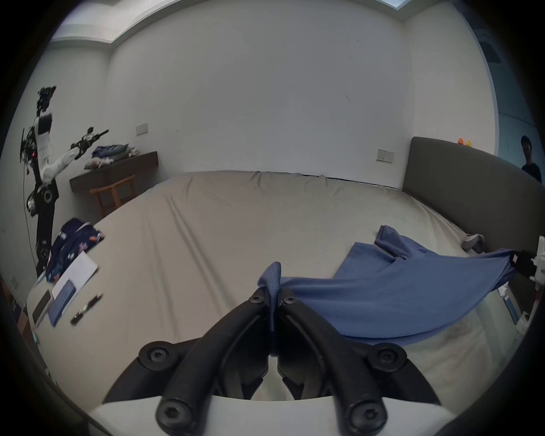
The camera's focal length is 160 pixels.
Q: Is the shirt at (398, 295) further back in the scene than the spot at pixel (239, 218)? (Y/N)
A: N.
